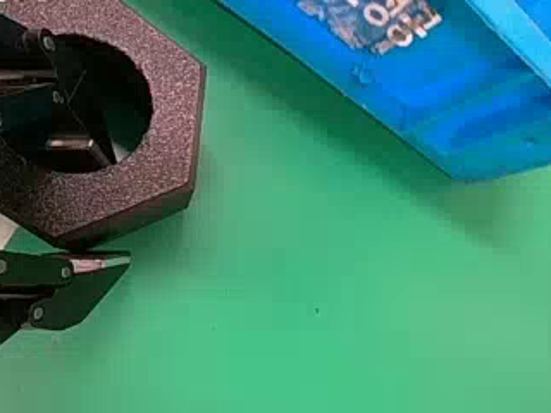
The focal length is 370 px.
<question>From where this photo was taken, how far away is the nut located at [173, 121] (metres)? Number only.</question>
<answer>0.136</answer>
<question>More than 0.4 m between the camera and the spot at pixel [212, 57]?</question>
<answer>No.</answer>
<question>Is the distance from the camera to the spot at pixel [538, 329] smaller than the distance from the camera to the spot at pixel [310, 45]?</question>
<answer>No.</answer>
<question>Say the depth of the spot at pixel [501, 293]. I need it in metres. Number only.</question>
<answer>0.290</answer>
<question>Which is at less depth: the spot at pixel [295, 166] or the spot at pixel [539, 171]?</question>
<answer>spot at pixel [295, 166]</answer>
